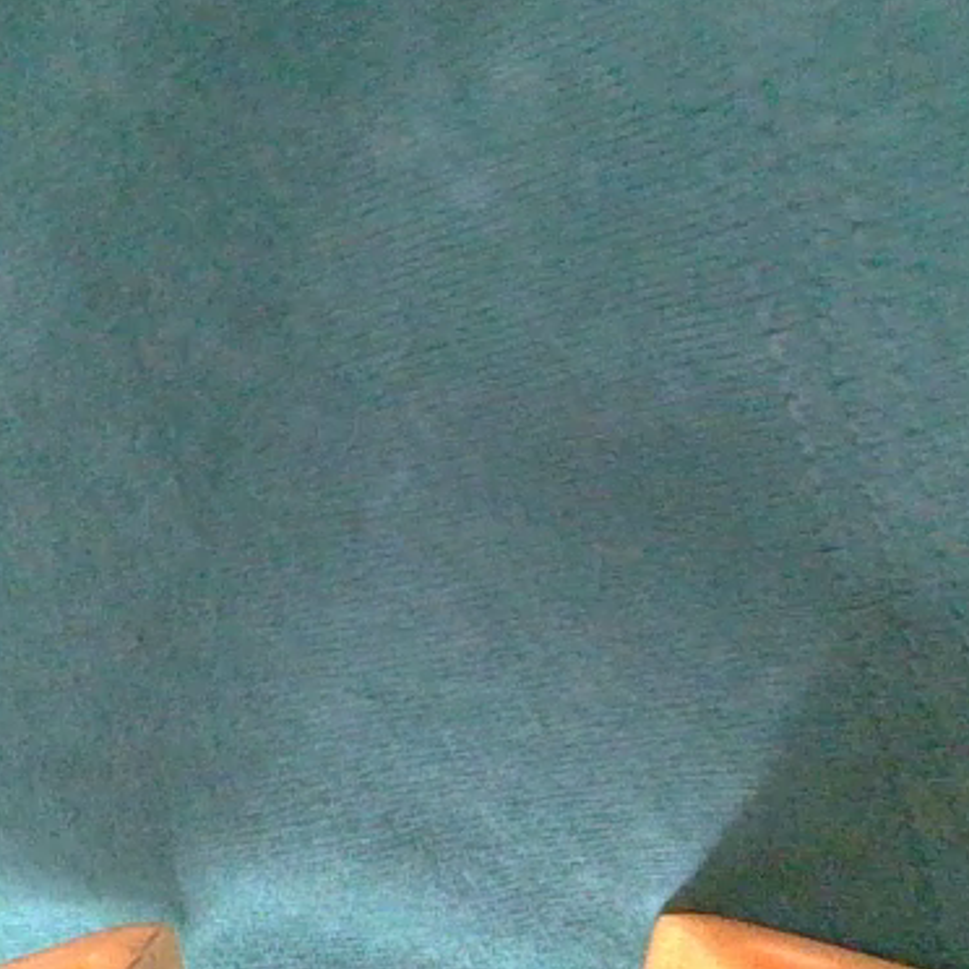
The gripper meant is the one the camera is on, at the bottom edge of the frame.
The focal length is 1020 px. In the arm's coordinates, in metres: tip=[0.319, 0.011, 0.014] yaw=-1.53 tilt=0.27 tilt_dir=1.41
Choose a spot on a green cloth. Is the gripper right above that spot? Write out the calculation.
Green cloth: pixel (389, 475)
Where the gripper would land: (428, 952)
Gap right in the image: about -0.003 m
Gap up in the image: about 0.046 m
Image right, in the arm's axes = (cos(yaw), sin(yaw)) = (cos(-1.53), sin(-1.53)) = (0.041, -0.999)
Image up, in the arm's axes = (-sin(yaw), cos(yaw)) = (0.999, 0.041)
Move = gap right * image right + gap up * image up = -0.003 * (0.041, -0.999) + 0.046 * (0.999, 0.041) = (0.046, 0.005) m
Goal = tip + move = (0.319, 0.011) + (0.046, 0.005) = (0.365, 0.016) m
Distance to move = sqrt(0.046^2 + 0.005^2) = 0.046 m
Lined up (within 0.02 m)? 0.046 >= 0.02, so no
